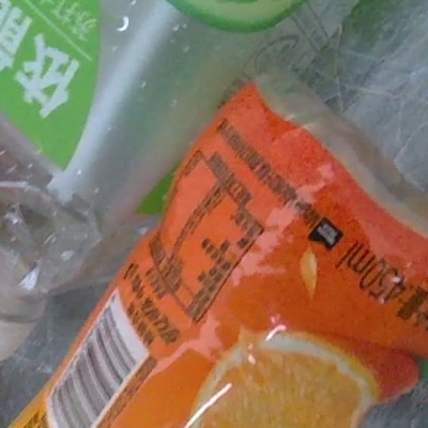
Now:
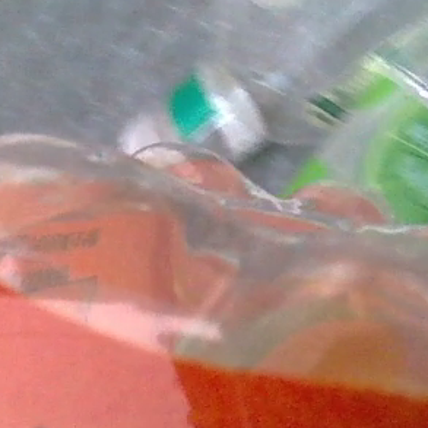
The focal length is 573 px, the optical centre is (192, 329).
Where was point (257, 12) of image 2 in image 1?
out of view
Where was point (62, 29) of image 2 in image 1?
out of view
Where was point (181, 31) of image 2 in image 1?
out of view
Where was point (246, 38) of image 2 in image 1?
out of view
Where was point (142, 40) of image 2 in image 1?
out of view
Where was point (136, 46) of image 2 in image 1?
out of view
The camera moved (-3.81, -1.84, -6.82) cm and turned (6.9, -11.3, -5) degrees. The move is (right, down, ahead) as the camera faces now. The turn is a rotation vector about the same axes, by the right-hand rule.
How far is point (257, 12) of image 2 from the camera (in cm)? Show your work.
Same point in image 1: out of view, so can't triangulate
Depth ~ 25.6 cm
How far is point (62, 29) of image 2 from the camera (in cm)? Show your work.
Same point in image 1: out of view, so can't triangulate
Depth ~ 33.1 cm
